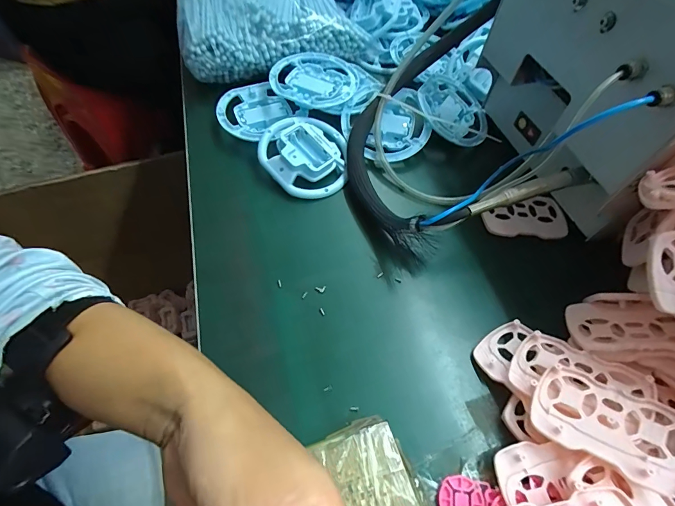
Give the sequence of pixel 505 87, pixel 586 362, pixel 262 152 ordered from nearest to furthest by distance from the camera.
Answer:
pixel 586 362, pixel 262 152, pixel 505 87

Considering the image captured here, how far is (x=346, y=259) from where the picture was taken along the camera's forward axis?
0.358 metres

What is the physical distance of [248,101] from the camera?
462 mm

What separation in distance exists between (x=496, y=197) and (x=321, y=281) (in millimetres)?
174

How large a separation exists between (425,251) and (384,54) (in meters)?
0.337

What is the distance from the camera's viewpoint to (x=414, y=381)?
300 millimetres

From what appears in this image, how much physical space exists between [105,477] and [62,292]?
21.1cm

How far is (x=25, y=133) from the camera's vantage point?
138.7cm

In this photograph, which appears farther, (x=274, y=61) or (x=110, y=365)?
(x=274, y=61)

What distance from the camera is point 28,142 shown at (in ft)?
4.541

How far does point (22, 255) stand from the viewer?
23.3cm

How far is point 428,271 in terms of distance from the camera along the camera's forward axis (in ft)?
1.154

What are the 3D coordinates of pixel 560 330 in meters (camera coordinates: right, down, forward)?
(0.195, 0.067, 0.316)

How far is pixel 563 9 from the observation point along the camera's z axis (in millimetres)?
292

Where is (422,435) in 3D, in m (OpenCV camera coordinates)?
(0.065, 0.140, 0.278)

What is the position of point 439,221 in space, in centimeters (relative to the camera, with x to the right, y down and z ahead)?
(9.3, -2.8, 32.9)

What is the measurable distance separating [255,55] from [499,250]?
1.251ft

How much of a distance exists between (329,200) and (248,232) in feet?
0.309

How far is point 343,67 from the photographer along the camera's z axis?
1.585ft

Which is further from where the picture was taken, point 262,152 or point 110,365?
point 262,152

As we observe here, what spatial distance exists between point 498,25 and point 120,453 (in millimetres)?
552

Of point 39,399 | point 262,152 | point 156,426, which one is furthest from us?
point 262,152

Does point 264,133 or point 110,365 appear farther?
point 264,133
